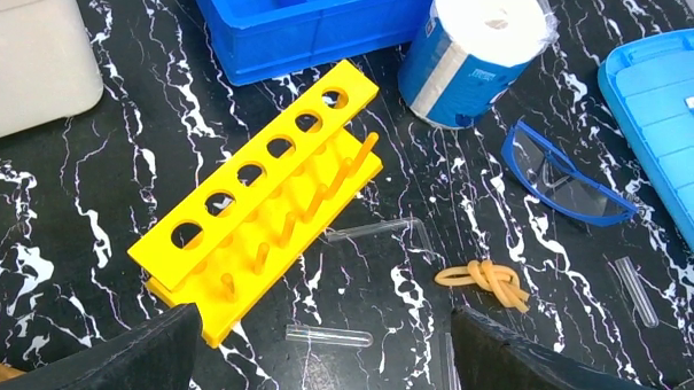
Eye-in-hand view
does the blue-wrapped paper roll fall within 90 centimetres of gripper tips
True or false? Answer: True.
